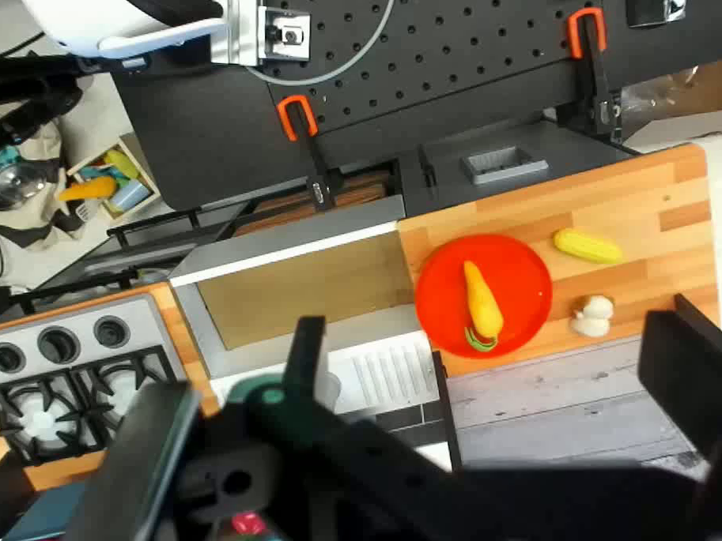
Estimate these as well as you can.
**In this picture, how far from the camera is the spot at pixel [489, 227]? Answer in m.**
0.764 m.

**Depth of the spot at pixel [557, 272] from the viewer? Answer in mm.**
779 mm.

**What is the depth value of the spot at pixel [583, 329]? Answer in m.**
0.774 m.

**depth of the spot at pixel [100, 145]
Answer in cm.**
131.9 cm.

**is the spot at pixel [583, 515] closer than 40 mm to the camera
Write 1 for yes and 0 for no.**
0

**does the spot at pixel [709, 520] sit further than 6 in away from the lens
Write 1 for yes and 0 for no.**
0

